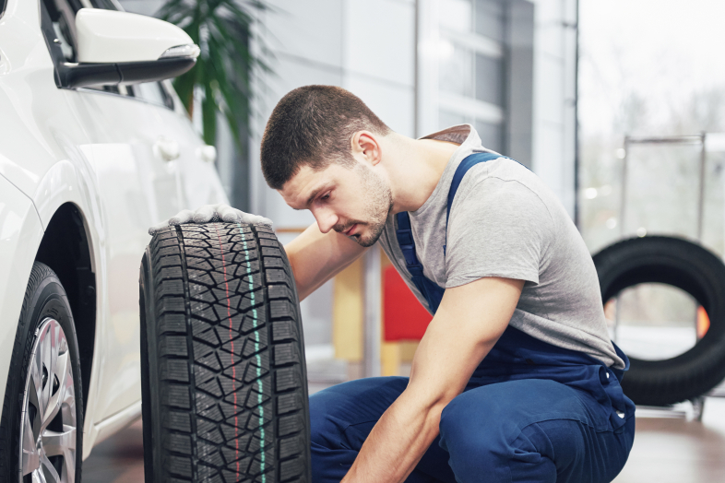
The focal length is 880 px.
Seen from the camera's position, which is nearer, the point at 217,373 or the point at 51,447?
the point at 217,373

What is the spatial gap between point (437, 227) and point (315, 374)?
3486 mm

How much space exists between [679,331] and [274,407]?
4567 mm

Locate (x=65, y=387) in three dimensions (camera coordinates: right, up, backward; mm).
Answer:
(-499, -245, -1472)

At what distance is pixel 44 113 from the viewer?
1513 mm

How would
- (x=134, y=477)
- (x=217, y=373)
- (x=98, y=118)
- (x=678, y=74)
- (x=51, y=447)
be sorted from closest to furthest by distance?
(x=217, y=373), (x=51, y=447), (x=98, y=118), (x=134, y=477), (x=678, y=74)

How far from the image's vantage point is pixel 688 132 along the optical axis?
4875mm

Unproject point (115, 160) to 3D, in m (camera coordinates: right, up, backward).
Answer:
(-0.52, 0.17, -1.84)

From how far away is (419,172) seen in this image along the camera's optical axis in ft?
5.27

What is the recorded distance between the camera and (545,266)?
1.52 metres

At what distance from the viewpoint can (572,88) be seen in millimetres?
5005

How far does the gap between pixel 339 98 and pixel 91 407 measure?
77 cm

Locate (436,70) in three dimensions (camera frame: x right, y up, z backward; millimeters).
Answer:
(440, 1014, -5221)

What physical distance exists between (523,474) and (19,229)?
0.84 metres

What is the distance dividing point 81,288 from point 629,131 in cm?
388

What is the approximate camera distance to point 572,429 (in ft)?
4.79

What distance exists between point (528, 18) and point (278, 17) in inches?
58.8

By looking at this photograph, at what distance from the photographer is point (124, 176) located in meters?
1.88

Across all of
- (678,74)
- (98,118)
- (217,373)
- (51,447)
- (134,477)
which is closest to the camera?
(217,373)

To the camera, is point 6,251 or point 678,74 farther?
point 678,74

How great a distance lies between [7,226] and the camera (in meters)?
1.19

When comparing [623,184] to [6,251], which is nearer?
[6,251]

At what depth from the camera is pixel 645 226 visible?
5.01m
